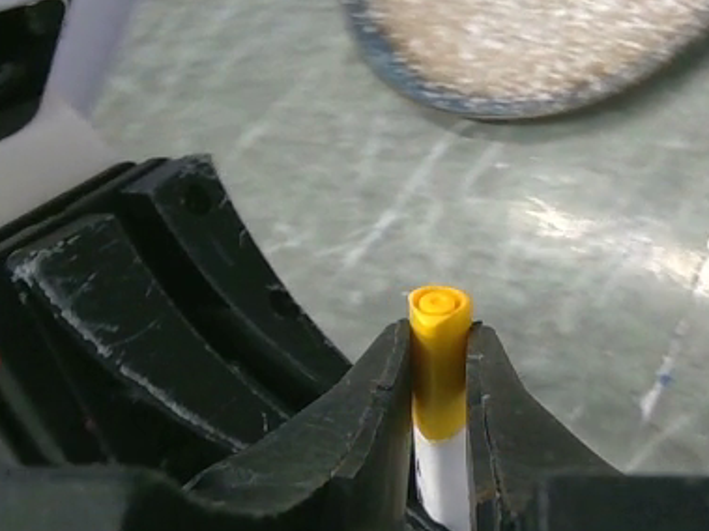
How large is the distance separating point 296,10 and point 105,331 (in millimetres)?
416

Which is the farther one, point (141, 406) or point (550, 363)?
point (550, 363)

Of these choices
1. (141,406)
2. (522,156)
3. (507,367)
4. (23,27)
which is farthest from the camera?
(522,156)

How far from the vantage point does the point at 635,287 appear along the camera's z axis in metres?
0.34

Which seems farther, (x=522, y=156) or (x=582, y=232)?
(x=522, y=156)

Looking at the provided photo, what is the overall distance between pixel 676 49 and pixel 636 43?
2.8 cm

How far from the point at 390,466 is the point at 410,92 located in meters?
0.35

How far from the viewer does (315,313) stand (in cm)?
45.4

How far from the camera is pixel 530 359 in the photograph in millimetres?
368

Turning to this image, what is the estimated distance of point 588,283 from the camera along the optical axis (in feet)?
1.18

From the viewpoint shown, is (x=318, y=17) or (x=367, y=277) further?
(x=318, y=17)

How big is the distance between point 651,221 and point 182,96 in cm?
37.1

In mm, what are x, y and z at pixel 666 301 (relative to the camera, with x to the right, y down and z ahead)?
(149, 18, 334)

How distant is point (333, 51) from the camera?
19.52 inches

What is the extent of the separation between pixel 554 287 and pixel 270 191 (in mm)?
212

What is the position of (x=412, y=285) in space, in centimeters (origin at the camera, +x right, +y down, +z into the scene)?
(3.4, 1.1, 41.8)

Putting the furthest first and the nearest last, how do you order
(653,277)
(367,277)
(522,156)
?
(367,277) → (522,156) → (653,277)

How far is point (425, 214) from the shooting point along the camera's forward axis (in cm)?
42.4

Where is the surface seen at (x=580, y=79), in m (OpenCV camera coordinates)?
(0.118, -0.098, 0.371)

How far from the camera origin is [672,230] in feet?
1.11

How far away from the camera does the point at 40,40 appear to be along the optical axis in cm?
15.4

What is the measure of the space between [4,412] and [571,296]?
26.7 centimetres

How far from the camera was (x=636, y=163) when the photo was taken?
358 millimetres
